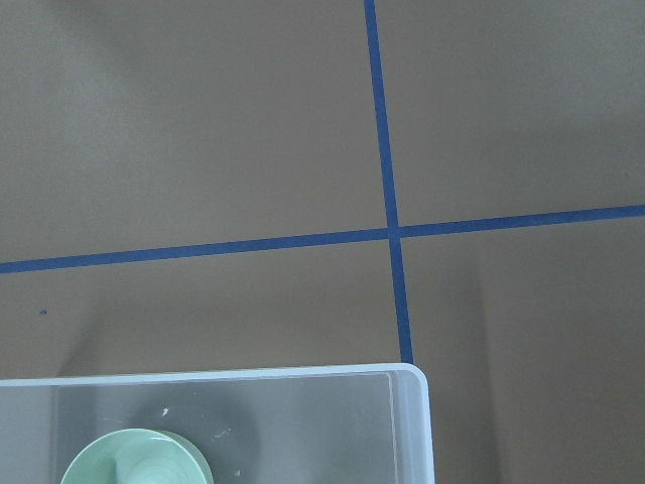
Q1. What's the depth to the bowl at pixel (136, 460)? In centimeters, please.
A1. about 39.3 cm

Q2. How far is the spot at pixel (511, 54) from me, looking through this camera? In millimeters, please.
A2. about 426 mm

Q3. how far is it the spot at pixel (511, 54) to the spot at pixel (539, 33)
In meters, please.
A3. about 0.033 m

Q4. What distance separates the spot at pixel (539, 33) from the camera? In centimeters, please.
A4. about 42.7 cm

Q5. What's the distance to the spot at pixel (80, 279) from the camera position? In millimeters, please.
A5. about 422 mm

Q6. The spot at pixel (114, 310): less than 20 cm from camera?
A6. no

